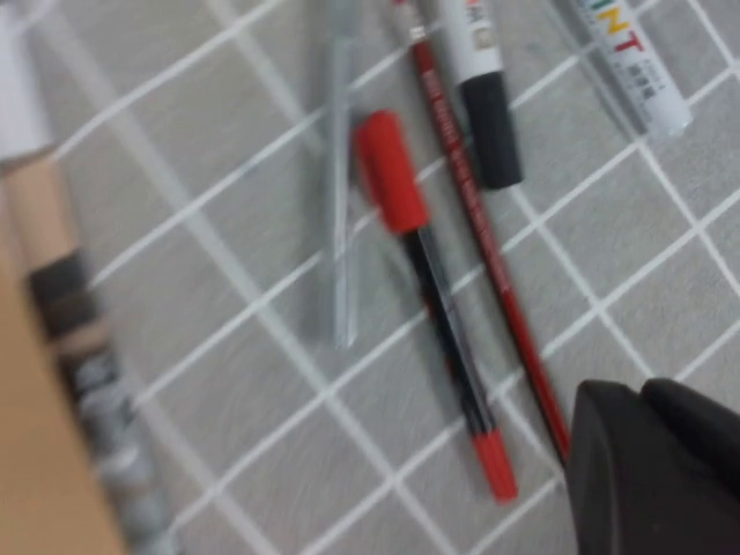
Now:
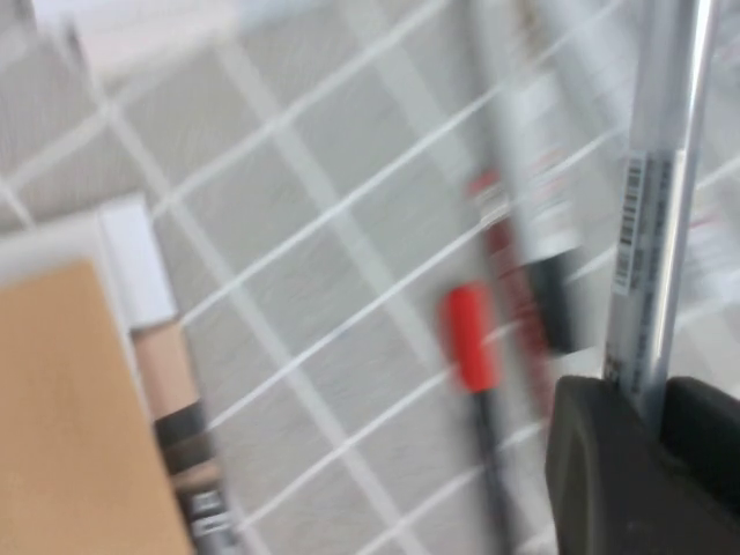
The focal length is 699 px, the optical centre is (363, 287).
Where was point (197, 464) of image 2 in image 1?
[81, 325]
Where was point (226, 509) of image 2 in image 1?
[119, 380]
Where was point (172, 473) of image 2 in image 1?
[52, 336]
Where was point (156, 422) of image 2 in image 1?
[30, 277]
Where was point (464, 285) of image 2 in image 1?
[391, 112]
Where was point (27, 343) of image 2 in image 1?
out of view
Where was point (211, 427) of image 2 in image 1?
[96, 281]
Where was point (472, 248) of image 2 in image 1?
[399, 68]
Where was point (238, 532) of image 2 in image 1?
[136, 407]
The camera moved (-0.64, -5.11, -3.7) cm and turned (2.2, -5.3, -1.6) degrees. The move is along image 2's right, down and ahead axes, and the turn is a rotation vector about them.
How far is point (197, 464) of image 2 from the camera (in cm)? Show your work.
Match in image 1: (81, 325)
Lens distortion: small
Corrected for the turn = (81, 325) rotated by (-2.2, 5.3, 1.6) degrees = (152, 344)
Parallax in y = 344 - 464 = -120 px
Pixels from centre = 344 - 287 = 57 px
Depth = (focal length * move down - pixels from centre * move ahead) / parallax = (699 * (-5.11) - 57 * (-3.7)) / (-120) = (-3571.89 - (-210.9)) / (-120) = -3360.99 / (-120) = 28.0 cm
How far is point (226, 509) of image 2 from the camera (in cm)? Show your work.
Match in image 1: (119, 380)
Lens distortion: small
Corrected for the turn = (119, 380) rotated by (-2.2, 5.3, 1.6) degrees = (186, 399)
Parallax in y = 399 - 509 = -110 px
Pixels from centre = 399 - 287 = 112 px
Depth = (focal length * move down - pixels from centre * move ahead) / parallax = (699 * (-5.11) - 112 * (-3.7)) / (-110) = (-3571.89 - (-414.4)) / (-110) = -3157.49 / (-110) = 28.7 cm
